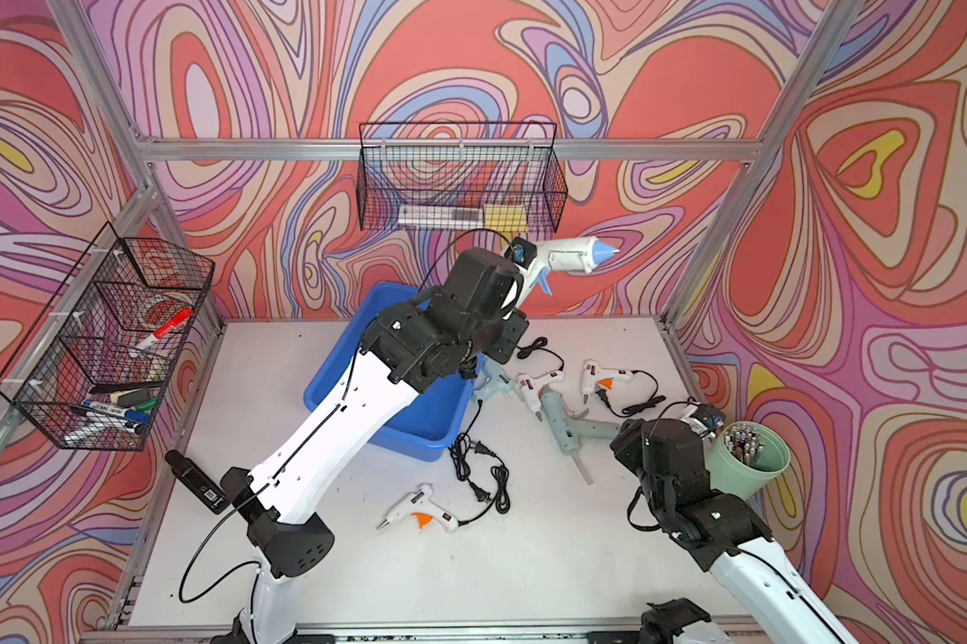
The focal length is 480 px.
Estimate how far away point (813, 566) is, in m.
0.827
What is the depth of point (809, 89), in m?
0.819
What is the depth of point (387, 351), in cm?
47.5
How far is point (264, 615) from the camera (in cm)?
58.1
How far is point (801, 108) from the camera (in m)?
0.842
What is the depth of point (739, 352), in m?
1.001
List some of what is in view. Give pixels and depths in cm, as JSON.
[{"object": "white glue gun", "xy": [627, 388], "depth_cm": 109.0}, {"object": "black stapler", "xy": [183, 466], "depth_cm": 93.7}]
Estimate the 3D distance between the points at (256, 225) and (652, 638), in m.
1.055
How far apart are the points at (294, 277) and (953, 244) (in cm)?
113.5
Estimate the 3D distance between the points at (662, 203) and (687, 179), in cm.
6.3
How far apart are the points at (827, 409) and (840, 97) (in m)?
0.507
